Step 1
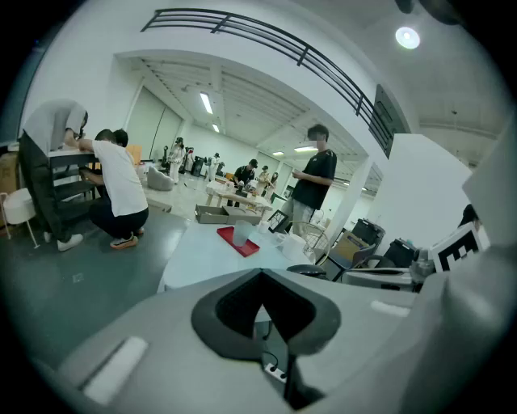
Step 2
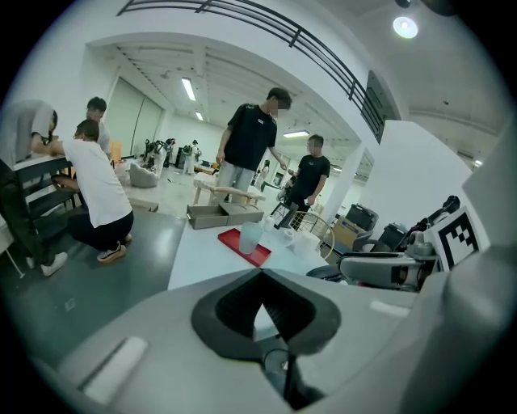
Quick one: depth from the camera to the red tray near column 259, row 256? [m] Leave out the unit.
0.43

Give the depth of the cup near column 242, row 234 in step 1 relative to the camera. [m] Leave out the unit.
0.49

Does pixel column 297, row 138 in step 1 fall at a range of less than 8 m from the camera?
yep

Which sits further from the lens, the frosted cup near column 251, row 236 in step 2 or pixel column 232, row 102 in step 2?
pixel column 232, row 102 in step 2

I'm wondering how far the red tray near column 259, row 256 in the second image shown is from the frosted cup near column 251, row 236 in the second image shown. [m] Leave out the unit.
0.09

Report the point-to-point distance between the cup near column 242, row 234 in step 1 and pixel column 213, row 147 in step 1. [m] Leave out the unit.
5.63

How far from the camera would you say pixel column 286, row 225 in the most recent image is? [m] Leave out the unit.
0.76

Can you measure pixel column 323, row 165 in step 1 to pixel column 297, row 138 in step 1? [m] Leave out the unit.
2.71

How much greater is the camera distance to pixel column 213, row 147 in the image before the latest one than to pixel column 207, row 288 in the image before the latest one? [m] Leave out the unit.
4.84

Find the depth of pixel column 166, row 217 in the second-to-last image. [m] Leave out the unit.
1.48

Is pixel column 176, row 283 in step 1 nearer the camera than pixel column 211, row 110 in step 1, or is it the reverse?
pixel column 176, row 283 in step 1

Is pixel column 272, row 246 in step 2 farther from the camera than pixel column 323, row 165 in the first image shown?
nope

